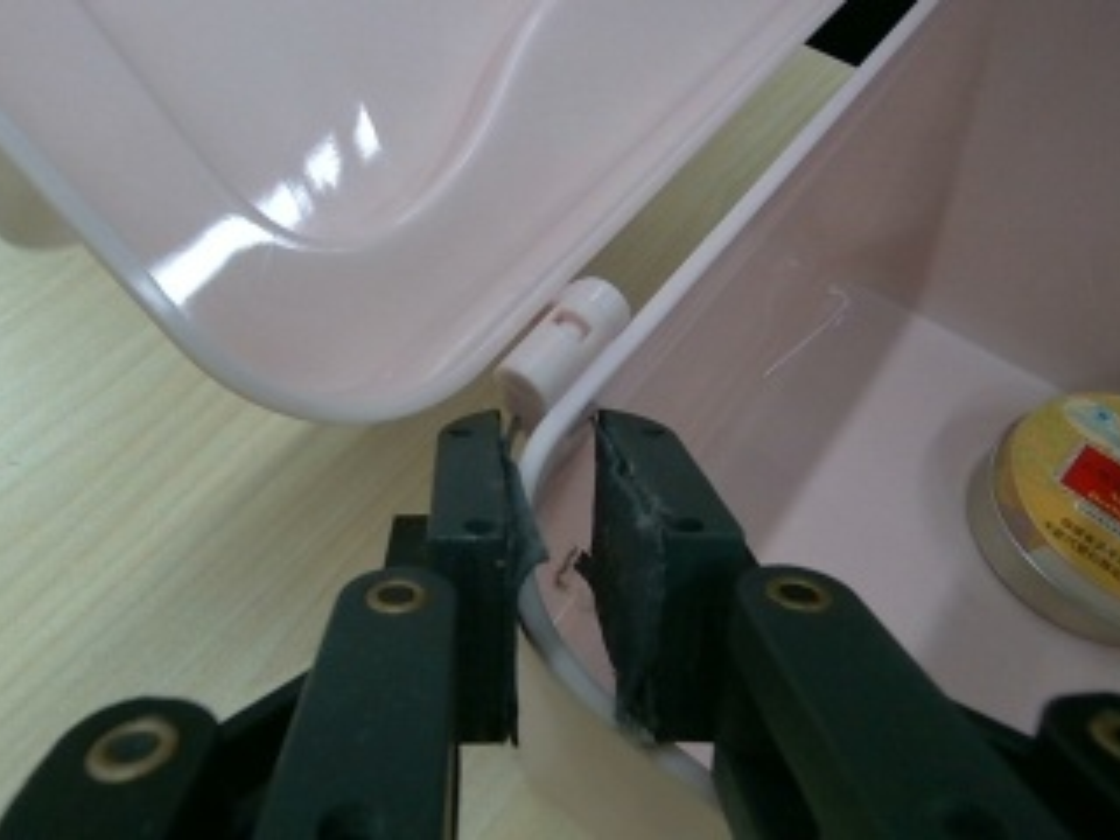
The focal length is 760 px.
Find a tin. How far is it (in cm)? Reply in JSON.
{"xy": [1114, 516], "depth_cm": 19.5}
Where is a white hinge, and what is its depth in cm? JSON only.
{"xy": [561, 334], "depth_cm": 9.7}
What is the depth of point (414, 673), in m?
0.059
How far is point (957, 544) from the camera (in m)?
0.217
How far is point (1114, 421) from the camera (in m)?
0.206
